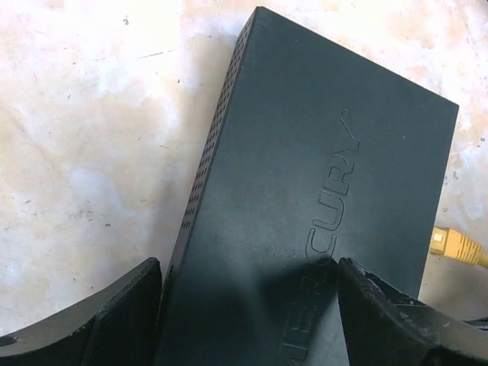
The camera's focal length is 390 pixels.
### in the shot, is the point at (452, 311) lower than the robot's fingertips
yes

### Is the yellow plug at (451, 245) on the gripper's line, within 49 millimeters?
no

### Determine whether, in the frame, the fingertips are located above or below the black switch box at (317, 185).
below

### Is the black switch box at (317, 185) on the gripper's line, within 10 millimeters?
no

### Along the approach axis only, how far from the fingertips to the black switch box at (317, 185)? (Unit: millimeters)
approx. 22 millimeters

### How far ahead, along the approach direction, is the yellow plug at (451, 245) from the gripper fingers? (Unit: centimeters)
approx. 2.2 centimeters

